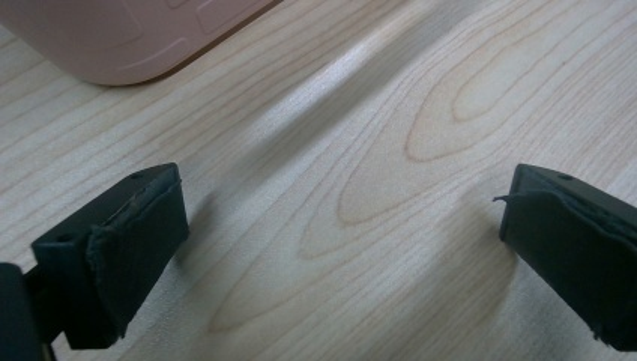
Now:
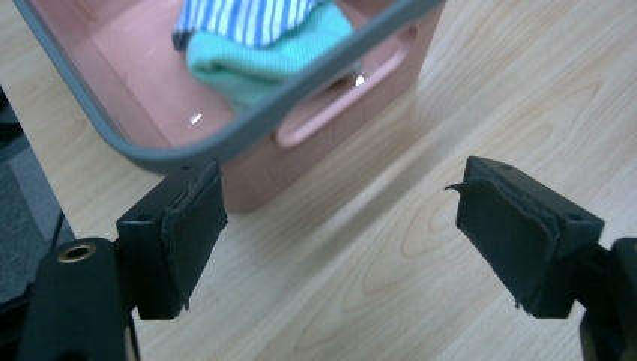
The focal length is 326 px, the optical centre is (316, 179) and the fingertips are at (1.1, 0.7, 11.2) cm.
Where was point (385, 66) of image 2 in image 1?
out of view
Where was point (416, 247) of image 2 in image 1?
[432, 147]
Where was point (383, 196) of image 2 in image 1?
[375, 64]
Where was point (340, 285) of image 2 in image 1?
[297, 210]
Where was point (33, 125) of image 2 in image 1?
out of view
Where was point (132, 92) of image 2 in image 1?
out of view
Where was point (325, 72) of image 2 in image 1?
out of view
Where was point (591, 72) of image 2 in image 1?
out of view
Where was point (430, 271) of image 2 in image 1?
[456, 185]
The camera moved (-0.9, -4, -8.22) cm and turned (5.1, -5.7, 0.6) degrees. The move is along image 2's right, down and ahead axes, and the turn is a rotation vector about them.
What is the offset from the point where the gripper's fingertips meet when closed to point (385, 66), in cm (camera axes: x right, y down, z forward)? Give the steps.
Same point in image 1: out of view, so can't triangulate
Depth by eye ≈ 17.7 cm
Right of the camera = (x - centre x) × depth / focal length = (385 - 316) × 17.7 / 326 = 3.7 cm
Down from the camera = (y - centre y) × depth / focal length = (66 - 179) × 17.7 / 326 = -6.1 cm
Offset = (right, down, depth) - fingertips = (3.7, -6.1, 17.7) - (1.1, 0.7, 11.2) = (2.6, -6.8, 6.5) cm
Between the fingers? no
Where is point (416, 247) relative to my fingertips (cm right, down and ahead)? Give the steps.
Same point in image 1: (432, 147)
Lens distortion: small
Corrected for the turn = (432, 147) rotated by (-5.1, 5.7, -0.6) degrees = (469, 174)
Shift in y = 174 - 247 = -73 px
Pixels from centre = 174 - 179 = -5 px
Depth = (focal length × move down - pixels from centre × move ahead) / shift = (326 × (-4) - (-5) × (-8.22)) / (-73) = (-1304 - 41.1) / (-73) = -1345.1 / (-73) = 18.4 cm
Right of the camera = (x - centre x) × depth / focal length = (416 - 316) × 18.4 / 326 = 5.6 cm
Down from the camera = (y - centre y) × depth / focal length = (247 - 179) × 18.4 / 326 = 3.8 cm
Offset = (right, down, depth) - fingertips = (5.6, 3.8, 18.4) - (1.1, 0.7, 11.2) = (4.5, 3.1, 7.2) cm
Between the fingers? no
